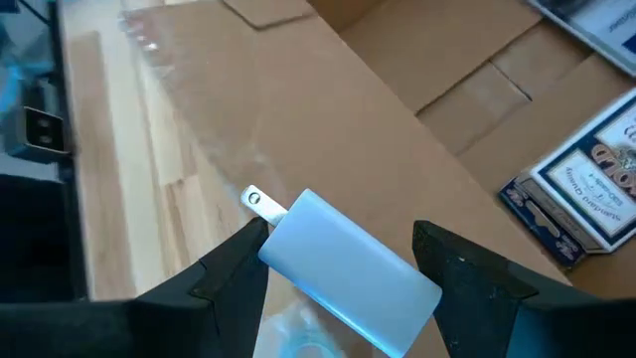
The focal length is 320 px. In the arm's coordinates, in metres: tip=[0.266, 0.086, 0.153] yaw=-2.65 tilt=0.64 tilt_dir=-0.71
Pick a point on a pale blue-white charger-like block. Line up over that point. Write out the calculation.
Pale blue-white charger-like block: at (350, 260)
Going straight down, the gripper lands at: (347, 234)
Gap right in the picture ≈ 0.004 m
Gap up in the picture ≈ -0.008 m
Picture right, in the arm's axes = (cos(yaw), sin(yaw)) = (cos(-2.65), sin(-2.65)) = (-0.882, -0.472)
Picture up, in the arm's axes = (-sin(yaw), cos(yaw)) = (0.472, -0.882)
Move = gap right × picture right + gap up × picture up = 0.004 × (-0.882, -0.472) + (-0.008) × (0.472, -0.882) = (-0.007, 0.005) m
Goal = tip + move = (0.266, 0.086) + (-0.007, 0.005) = (0.259, 0.091) m
Distance to move = √((-0.007)² + 0.005²) = 0.009 m
Lined up to begin with (within 0.02 m)? 0.009 < 0.02, so yes
